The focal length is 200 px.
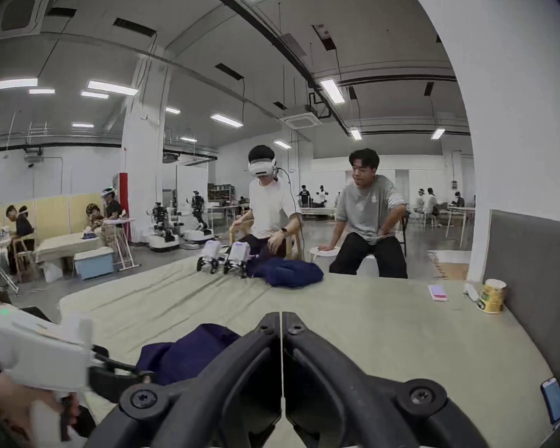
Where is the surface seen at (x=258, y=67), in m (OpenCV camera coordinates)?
(-0.677, -4.867, 4.966)

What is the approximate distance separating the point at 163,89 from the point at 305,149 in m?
6.645

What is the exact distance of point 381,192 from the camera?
134.4 cm

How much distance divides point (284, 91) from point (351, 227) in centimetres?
680.6

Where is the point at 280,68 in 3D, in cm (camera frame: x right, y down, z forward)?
(-1.3, -486.8, 505.7)

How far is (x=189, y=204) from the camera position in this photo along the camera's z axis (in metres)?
4.250

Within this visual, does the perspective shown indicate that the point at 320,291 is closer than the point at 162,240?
Yes

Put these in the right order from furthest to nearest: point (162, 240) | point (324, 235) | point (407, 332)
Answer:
point (324, 235) > point (162, 240) > point (407, 332)

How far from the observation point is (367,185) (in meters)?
1.384

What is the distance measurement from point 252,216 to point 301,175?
7.884m

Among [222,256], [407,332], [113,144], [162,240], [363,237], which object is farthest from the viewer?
[113,144]

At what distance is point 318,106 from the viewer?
18.198ft

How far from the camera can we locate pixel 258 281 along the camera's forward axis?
0.986 m

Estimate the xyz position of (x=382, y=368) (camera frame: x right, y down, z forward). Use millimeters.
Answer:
(253, 357, 367)

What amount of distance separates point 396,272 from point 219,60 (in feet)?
21.767

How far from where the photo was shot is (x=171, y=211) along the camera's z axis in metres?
3.799

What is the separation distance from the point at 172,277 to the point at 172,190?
4.484 meters

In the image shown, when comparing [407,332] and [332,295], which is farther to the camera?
[332,295]

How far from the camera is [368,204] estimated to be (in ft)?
4.629

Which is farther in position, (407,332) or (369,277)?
(369,277)

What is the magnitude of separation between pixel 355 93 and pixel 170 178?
680.0cm

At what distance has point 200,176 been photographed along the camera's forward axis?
211.50 inches

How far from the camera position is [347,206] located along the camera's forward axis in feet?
5.092
